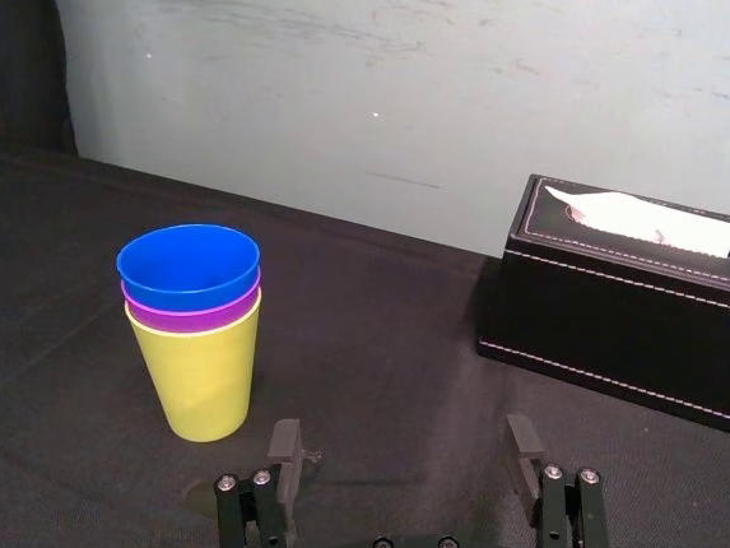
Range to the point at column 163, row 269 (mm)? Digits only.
254
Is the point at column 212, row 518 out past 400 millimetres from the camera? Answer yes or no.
no
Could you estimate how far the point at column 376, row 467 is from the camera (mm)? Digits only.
268
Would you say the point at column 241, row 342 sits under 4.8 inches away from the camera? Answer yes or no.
no
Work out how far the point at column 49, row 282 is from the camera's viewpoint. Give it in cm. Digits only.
38.4
